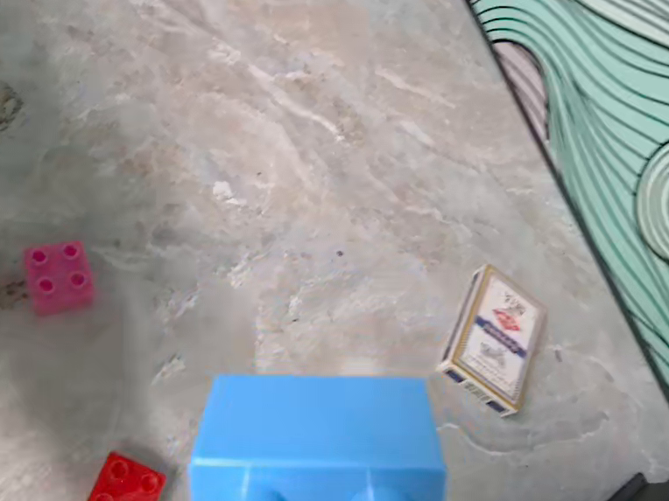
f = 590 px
the small pink brick physical width (m) = 0.034
